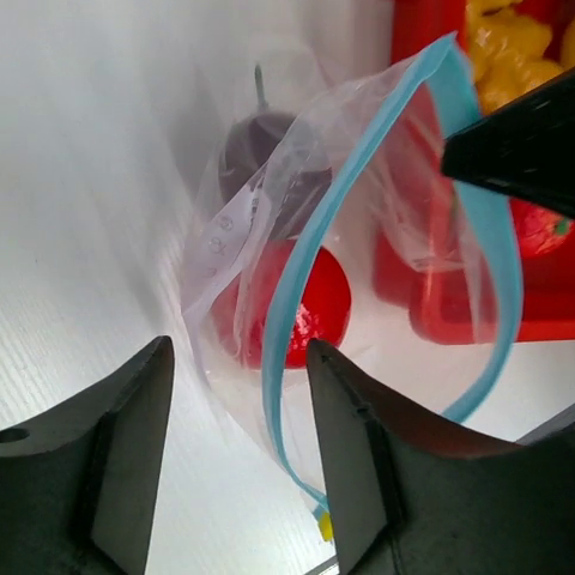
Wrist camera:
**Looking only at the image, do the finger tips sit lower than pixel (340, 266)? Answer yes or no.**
yes

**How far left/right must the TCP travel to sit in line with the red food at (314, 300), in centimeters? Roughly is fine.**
right by 3 cm

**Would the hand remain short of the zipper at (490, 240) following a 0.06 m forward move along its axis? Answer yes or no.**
no

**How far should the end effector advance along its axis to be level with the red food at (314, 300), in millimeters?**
70 mm

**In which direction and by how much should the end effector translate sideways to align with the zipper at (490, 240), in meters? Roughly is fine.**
right by 0.08 m

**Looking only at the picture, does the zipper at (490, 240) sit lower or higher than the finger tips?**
higher

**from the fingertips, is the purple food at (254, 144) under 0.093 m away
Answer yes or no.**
no

